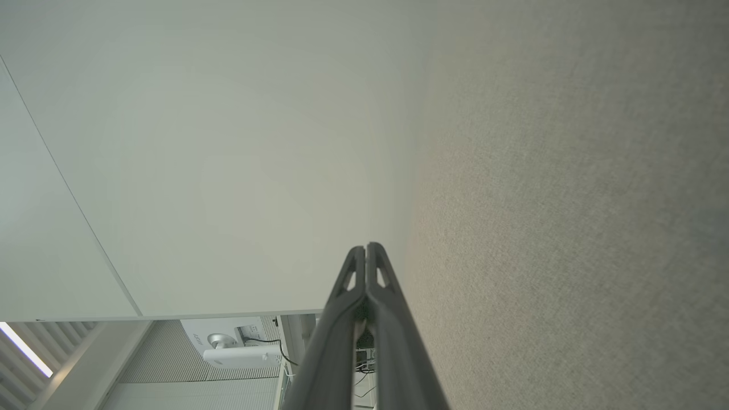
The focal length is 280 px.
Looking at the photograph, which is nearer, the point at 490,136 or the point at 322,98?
the point at 490,136

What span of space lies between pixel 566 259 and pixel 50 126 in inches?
35.34

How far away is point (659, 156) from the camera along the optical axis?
10.9 centimetres

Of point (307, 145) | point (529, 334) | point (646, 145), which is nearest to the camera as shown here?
point (646, 145)

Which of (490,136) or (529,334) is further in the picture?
(490,136)

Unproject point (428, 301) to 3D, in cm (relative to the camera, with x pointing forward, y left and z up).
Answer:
(37.9, -8.6, -10.0)

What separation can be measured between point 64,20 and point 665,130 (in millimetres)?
799

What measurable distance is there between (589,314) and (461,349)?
161 millimetres

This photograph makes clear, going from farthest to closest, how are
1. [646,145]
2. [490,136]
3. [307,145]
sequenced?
[307,145] → [490,136] → [646,145]

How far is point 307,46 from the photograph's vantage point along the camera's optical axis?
1.640 feet

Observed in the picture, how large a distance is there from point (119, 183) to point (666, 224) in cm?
87.7

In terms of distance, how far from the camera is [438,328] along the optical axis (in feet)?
1.119

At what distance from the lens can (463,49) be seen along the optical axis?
0.896 ft

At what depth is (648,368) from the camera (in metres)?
0.115

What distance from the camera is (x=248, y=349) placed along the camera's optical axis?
1.214m

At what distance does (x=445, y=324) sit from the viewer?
31.9cm

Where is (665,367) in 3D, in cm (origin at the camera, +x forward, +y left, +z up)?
(10.9, -12.5, -5.8)

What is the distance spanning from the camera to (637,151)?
118 mm

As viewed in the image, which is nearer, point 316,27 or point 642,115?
point 642,115

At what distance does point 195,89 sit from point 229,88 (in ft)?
0.222

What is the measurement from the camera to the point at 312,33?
488 millimetres

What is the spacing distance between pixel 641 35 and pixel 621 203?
72 millimetres

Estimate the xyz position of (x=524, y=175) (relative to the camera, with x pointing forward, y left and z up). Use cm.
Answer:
(18.7, -10.8, 3.5)
